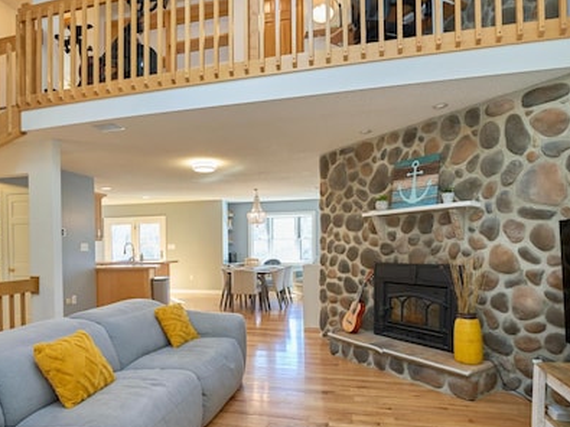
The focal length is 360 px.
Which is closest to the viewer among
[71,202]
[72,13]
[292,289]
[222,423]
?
[222,423]

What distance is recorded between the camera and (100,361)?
6.25 feet

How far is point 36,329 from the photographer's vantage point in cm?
194

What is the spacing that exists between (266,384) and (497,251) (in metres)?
2.16

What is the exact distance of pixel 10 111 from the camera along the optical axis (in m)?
3.43

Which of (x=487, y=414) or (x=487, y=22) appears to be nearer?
(x=487, y=414)

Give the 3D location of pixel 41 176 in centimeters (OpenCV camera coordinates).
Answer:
(-254, -37, 372)

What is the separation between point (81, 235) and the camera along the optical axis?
5.31m

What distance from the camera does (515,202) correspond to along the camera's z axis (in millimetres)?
2845

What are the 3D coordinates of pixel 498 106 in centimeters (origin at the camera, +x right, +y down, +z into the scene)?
(164, -81, 297)

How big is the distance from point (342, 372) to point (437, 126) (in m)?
2.39

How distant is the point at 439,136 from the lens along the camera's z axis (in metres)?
3.37

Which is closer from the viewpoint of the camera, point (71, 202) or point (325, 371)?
point (325, 371)

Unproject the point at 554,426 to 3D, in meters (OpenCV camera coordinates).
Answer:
(1.54, 1.22, 2.02)

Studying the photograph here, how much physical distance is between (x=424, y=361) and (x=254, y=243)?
696 cm

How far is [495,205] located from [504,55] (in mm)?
1069

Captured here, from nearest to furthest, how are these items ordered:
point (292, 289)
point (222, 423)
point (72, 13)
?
point (222, 423) < point (72, 13) < point (292, 289)

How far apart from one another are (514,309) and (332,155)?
2569 millimetres

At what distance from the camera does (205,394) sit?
217 cm

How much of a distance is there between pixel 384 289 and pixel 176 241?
21.6 ft

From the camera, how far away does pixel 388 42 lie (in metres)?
2.67

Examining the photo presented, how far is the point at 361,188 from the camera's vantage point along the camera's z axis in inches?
163

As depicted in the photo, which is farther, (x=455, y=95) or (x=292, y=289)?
(x=292, y=289)
